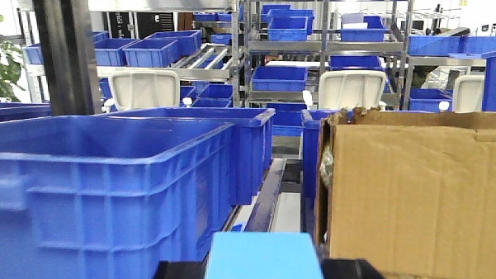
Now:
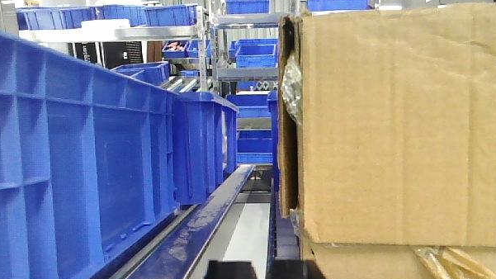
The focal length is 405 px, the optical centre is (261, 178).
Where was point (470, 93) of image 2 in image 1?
[441, 184]
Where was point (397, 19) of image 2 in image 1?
[397, 133]
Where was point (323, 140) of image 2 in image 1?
[344, 204]
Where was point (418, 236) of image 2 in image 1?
[402, 268]
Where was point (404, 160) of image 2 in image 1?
[396, 221]
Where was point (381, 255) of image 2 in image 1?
hidden
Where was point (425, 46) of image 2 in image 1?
[414, 152]
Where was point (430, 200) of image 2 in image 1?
[410, 246]
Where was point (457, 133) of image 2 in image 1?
[430, 207]
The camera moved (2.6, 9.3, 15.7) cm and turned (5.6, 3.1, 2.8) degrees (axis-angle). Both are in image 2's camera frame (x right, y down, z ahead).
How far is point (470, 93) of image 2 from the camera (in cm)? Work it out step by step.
Match in image 1: (441, 184)
Lens distortion: small
Corrected for the turn = (441, 184) rotated by (-5.6, -3.1, -2.8) degrees = (417, 215)
Disparity in y = 215 - 93 = 122 px
Pixels from centre = 215 - 178 = 37 px
Depth = (focal length * move down - pixels from centre * move ahead) / disparity = (405 * 9.3 - 37 * 15.7) / 122 = (3766.5 - 580.9) / 122 = 3185.6 / 122 = 26.1 cm
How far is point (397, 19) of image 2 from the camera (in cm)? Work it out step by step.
Match in image 1: (397, 133)
Lens distortion: small
Corrected for the turn = (397, 133) rotated by (-5.6, -3.1, -2.8) degrees = (371, 167)
Disparity in y = 167 - 19 = 148 px
Pixels from centre = 167 - 178 = -11 px
Depth = (focal length * move down - pixels from centre * move ahead) / disparity = (405 * 9.3 - (-11) * 15.7) / 148 = (3766.5 - (-172.7)) / 148 = 3939.2 / 148 = 26.6 cm
